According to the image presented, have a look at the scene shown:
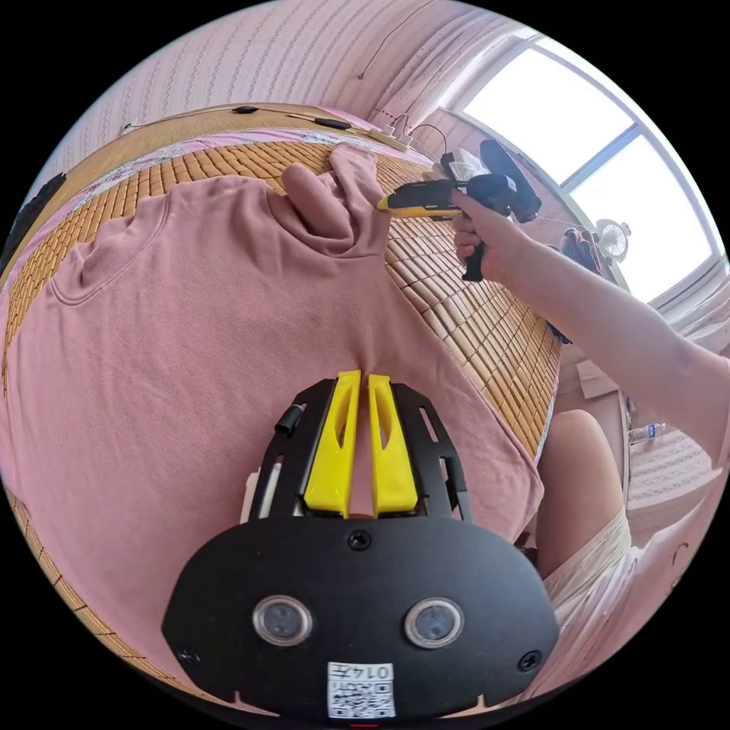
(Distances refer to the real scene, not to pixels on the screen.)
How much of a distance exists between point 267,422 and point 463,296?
332mm

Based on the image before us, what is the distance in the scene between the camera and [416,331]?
22.1 cm

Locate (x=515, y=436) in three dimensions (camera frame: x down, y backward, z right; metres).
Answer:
(0.094, -0.266, 0.217)

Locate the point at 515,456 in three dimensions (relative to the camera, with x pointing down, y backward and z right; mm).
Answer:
(114, -239, 200)

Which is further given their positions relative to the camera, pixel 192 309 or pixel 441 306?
pixel 441 306

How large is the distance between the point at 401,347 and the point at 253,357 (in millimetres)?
132

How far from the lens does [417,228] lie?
0.35m

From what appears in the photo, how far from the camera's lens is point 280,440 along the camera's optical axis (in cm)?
7.7

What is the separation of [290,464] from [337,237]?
243 millimetres

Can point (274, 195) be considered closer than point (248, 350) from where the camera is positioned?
No

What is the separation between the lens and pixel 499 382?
0.938 feet

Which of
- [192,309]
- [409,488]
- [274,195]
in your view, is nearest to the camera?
[409,488]

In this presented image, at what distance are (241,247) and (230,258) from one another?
1.8 cm

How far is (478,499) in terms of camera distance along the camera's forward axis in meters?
0.19

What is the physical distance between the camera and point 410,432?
85 millimetres

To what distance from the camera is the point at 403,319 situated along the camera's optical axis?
0.714 feet

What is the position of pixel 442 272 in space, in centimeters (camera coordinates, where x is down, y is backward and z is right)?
(-16.5, -32.1, 12.1)

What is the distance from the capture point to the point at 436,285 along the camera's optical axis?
29.4 centimetres

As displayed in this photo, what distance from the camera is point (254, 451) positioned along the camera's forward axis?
12.7cm

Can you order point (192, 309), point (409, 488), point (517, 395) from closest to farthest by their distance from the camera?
point (409, 488) < point (192, 309) < point (517, 395)

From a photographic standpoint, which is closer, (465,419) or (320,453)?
(320,453)

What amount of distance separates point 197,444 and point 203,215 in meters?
0.24

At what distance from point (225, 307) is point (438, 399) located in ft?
0.69
